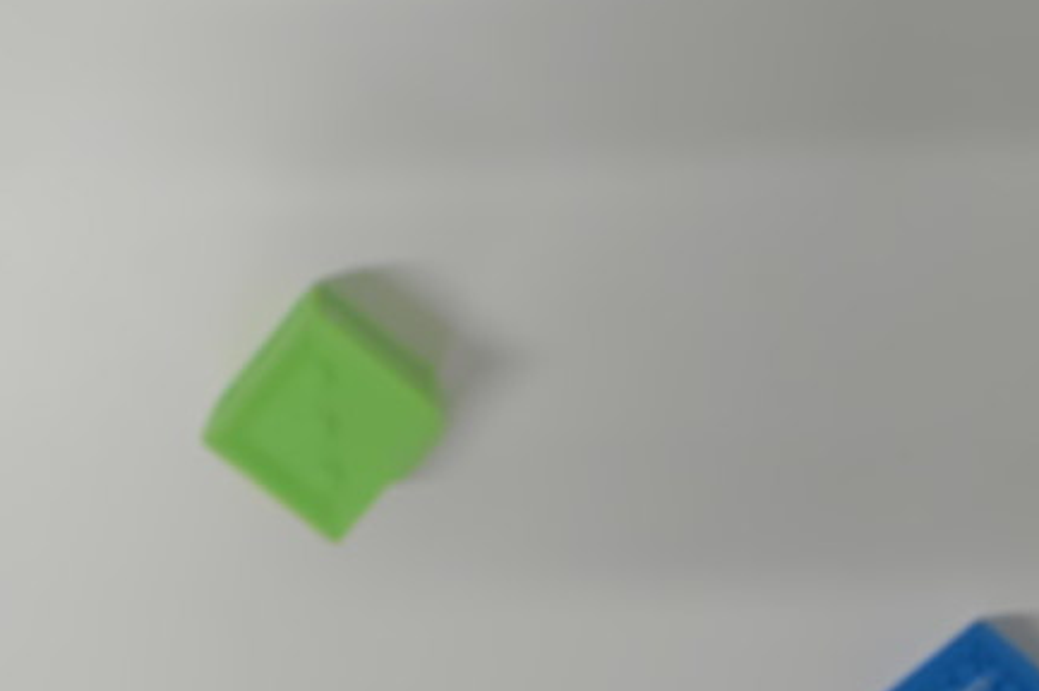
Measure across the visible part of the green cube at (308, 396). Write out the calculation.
Physical size ≈ 6.0 cm
Opposite edges: (254, 353), (406, 475)
Apparent size = sqrt((406 - 254)^2 + (475 - 353)^2) = 195 px
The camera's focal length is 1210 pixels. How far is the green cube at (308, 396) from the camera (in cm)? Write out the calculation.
Depth = focal length * physical size / apparent size = 1210 * 6.0 / 195 = 37.2 cm
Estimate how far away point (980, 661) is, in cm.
41.6
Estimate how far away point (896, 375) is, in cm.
41.0
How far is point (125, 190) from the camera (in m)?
0.400
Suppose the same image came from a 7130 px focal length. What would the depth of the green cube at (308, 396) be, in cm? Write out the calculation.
Depth = focal length * physical size / apparent size = 7130 * 6.0 / 195 = 219.4 cm
